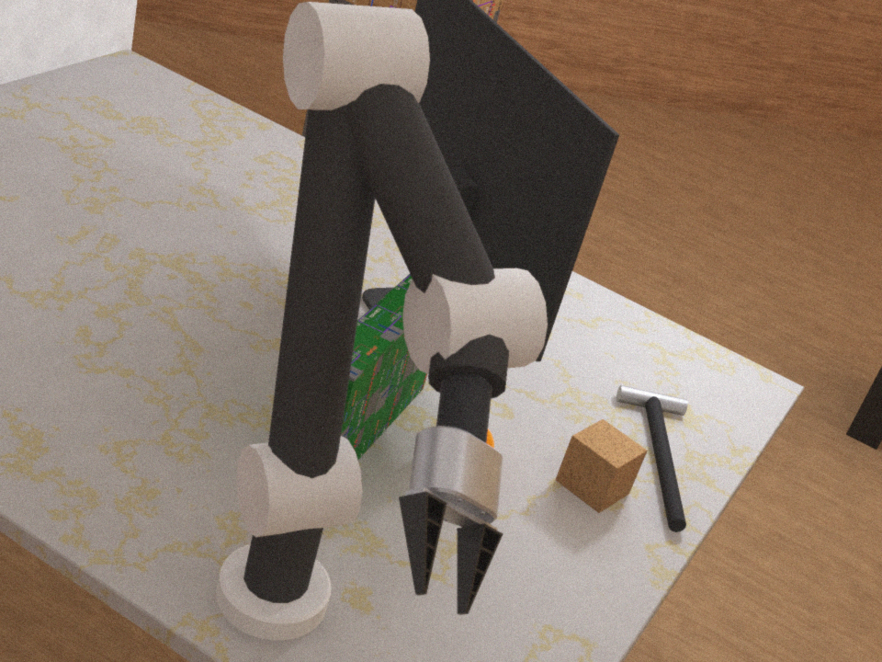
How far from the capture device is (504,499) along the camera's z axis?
175.4 cm

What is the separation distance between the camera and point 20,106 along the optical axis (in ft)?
7.756

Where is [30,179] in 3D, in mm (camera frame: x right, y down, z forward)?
(-694, -256, 2155)

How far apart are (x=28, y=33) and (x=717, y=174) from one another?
9.966 ft

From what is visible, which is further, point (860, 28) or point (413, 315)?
point (860, 28)

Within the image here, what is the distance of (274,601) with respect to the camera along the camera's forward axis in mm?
1445

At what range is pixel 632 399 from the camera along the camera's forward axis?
2012mm

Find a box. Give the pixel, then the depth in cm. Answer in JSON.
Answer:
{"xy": [601, 465], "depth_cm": 175.2}

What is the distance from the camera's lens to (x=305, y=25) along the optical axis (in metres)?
1.178

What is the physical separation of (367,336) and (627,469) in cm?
41.5

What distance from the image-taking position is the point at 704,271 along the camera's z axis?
4133 mm

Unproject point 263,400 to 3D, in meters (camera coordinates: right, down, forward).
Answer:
(-0.252, 0.098, 1.808)

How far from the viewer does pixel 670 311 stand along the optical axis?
385.8cm

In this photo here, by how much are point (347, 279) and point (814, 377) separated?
2.743 metres

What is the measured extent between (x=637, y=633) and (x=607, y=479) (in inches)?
9.15

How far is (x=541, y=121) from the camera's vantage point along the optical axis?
174.3 centimetres

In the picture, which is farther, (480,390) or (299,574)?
(299,574)

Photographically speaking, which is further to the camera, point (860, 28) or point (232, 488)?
point (860, 28)
